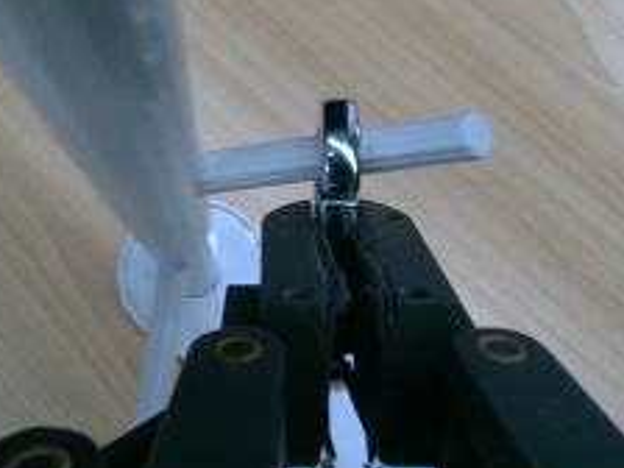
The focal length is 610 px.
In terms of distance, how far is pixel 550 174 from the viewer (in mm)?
271

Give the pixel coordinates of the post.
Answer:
[93, 62]

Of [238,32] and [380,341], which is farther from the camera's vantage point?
[238,32]

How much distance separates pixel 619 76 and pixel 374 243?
0.244 meters

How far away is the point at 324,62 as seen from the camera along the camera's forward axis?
271 mm

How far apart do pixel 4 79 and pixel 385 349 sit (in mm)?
240

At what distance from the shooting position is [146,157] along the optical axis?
10.0 cm

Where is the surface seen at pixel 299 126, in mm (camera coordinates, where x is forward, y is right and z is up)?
(263, -6, 47)

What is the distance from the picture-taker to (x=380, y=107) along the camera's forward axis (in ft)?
0.883

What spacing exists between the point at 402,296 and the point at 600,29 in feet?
0.869

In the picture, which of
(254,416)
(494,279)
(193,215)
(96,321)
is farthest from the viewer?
(494,279)

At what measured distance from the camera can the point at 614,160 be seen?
10.83 inches

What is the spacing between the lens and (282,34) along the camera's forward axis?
0.890 ft

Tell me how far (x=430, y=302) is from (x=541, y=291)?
0.653 feet

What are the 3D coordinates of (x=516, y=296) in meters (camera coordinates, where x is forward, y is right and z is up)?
(0.258, 0.085, -0.026)

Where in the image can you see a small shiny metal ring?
[338, 157]

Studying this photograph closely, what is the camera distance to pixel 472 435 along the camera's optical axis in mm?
67

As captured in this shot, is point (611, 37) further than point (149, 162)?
Yes

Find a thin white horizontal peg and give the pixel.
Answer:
[413, 140]

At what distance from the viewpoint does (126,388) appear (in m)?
0.233
